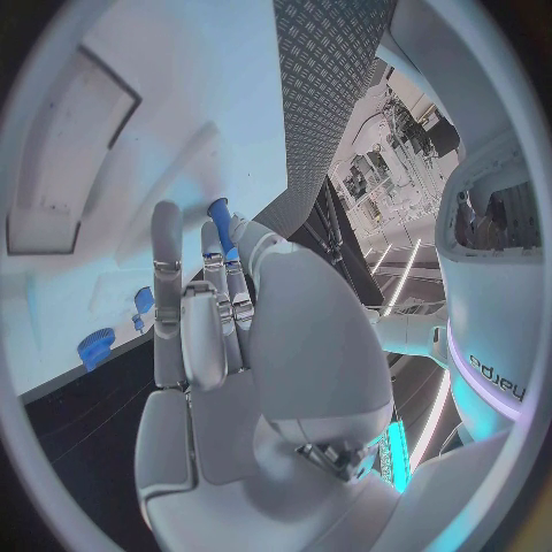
The depth at the small blue peg near [217, 217] is twelve centimetres.
Point [143, 265] sits eleven centimetres from the camera.
The camera's distance to point [375, 165] is greater than its distance to point [185, 201] by two hundred eighteen centimetres.
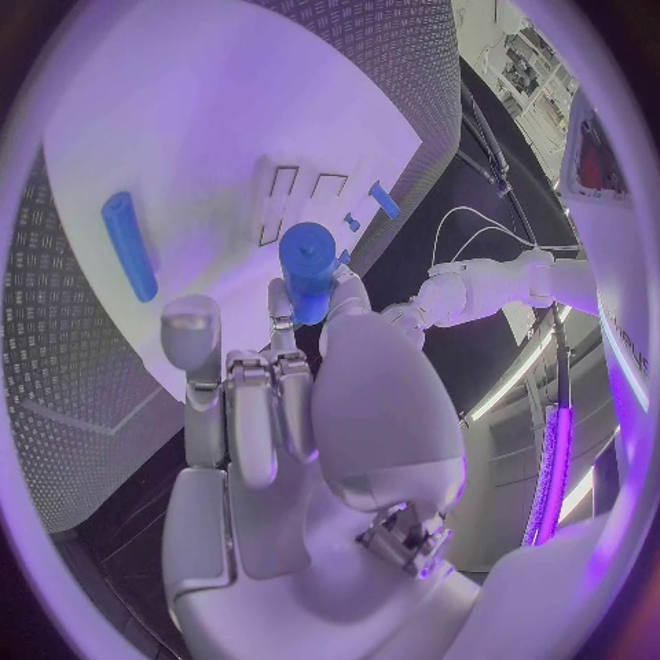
The depth at point [209, 261] is twelve centimetres.
Point [272, 274] sits twenty centimetres from the camera.
The camera's distance to point [359, 242] is greater than its distance to point [237, 234] by twenty-four centimetres.
